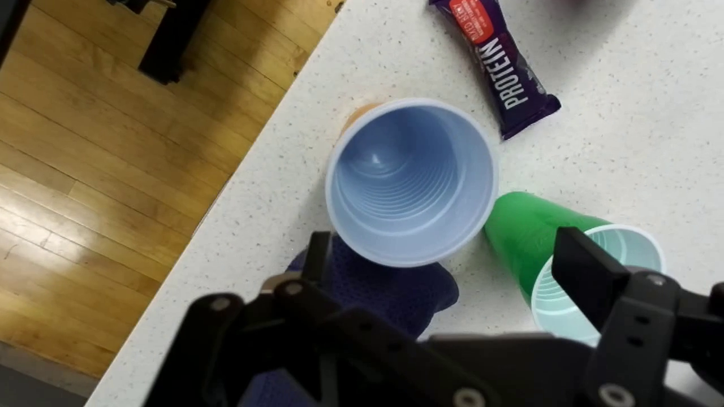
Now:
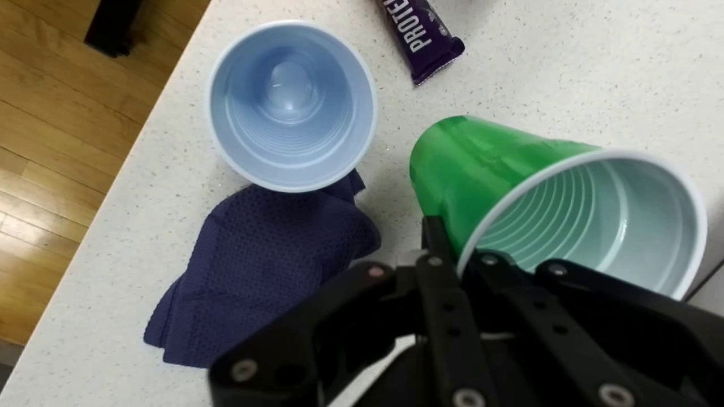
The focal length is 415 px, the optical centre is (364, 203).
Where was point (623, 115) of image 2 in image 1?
[714, 171]
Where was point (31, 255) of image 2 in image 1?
[71, 272]
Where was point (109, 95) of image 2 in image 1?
[156, 120]
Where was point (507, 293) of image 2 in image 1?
on the gripper
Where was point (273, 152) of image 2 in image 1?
[375, 214]
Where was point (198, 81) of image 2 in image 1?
[289, 133]
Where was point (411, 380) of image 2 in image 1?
on the gripper
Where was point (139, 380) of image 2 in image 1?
out of view
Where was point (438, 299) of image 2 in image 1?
on the gripper
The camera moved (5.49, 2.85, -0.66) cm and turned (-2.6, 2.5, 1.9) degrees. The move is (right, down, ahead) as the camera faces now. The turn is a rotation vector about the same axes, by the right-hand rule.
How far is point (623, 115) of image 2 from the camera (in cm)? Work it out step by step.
Match in image 1: (714, 171)
Lens distortion: small
With the camera's turn undone = (714, 171) rotated by (2.6, -2.5, -1.9) degrees = (684, 142)
Parallax in x = 684 − 623 = 61 px
Pixels from centre = 684 − 364 = 320 px
Depth = (focal length × move right − pixels from centre × move ahead) / parallax = (415 × 5.49 − 320 × (-0.66)) / 61 = (2278.35 − (-211.2)) / 61 = 2489.55 / 61 = 40.8 cm
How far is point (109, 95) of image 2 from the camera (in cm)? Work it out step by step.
Match in image 1: (156, 120)
Lens distortion: small
With the camera's turn undone = (156, 120) rotated by (2.6, -2.5, -1.9) degrees = (128, 106)
Parallax in x = 128 − 109 = 19 px
Pixels from centre = 128 − 364 = -236 px
Depth = (focal length × move right − pixels from centre × move ahead) / parallax = (415 × 5.49 − (-236) × (-0.66)) / 19 = (2278.35 − 155.76) / 19 = 2122.59 / 19 = 111.7 cm
